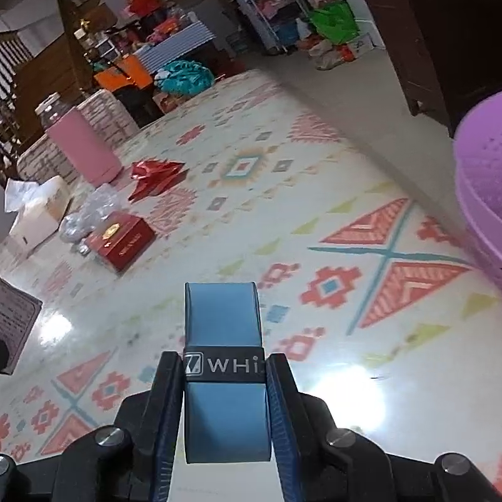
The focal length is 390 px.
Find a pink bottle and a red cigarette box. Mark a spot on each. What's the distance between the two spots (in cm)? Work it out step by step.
Pink bottle: pixel (71, 132), depth ~ 57.5 cm
Red cigarette box: pixel (124, 236), depth ~ 37.2 cm
Difference in the image plane ~ 24.2 cm
Depth difference = 57.5 - 37.2 = 20.3 cm
Total distance = sqrt(difference in the image plane**2 + depth difference**2) = sqrt(24.2**2 + 20.3**2) = 31.6 cm
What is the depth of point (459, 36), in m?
1.070
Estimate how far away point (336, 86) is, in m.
2.332
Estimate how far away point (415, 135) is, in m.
1.512
